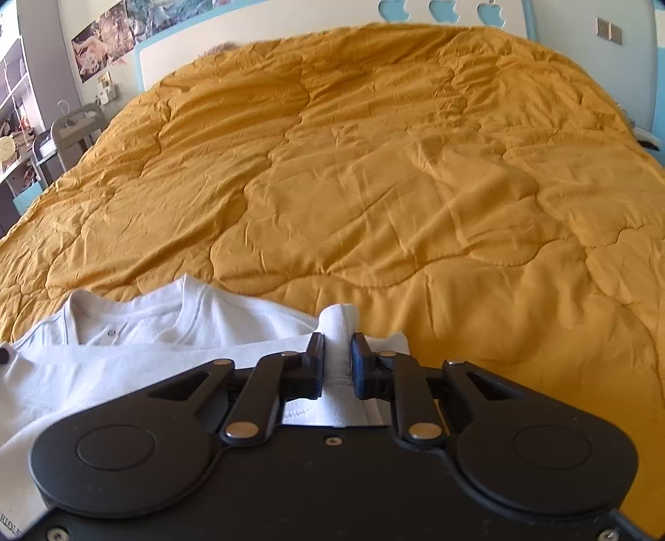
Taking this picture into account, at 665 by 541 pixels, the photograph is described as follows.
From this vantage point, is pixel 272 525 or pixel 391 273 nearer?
pixel 272 525

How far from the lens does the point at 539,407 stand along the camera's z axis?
56mm

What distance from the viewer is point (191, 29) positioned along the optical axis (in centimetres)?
82.1

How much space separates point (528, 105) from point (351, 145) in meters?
0.408

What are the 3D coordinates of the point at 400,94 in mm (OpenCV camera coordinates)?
(138, -356, 559)

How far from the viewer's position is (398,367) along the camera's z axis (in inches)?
3.44

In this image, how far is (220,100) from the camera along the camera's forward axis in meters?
0.622

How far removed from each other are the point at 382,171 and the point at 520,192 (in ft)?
0.530

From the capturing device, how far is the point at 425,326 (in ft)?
0.621

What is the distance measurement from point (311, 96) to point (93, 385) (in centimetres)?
67.9

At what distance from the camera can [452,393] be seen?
7.6cm

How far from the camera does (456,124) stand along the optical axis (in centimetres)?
46.2

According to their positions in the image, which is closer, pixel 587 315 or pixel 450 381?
pixel 450 381

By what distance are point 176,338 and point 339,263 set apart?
0.144 m

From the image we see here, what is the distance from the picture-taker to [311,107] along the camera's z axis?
0.621 metres

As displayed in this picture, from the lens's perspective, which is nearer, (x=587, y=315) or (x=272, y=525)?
(x=272, y=525)

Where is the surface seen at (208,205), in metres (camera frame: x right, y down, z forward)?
(-0.159, -0.079, 0.366)

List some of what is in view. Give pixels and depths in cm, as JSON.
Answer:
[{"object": "headboard", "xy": [258, 37], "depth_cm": 83.8}]
